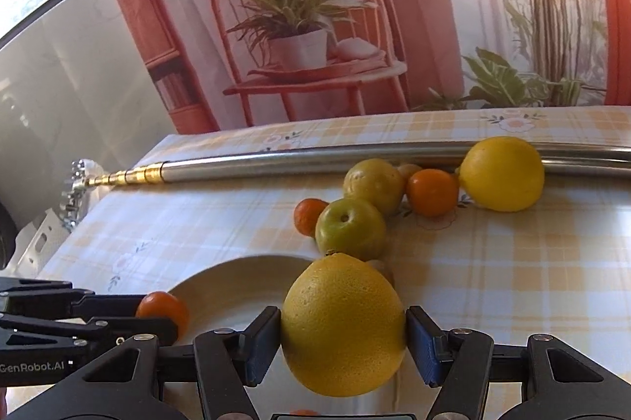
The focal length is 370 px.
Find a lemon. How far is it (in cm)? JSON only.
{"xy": [342, 316], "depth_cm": 12.0}
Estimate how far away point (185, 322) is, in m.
0.210
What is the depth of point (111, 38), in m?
0.946
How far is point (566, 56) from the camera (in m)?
0.508
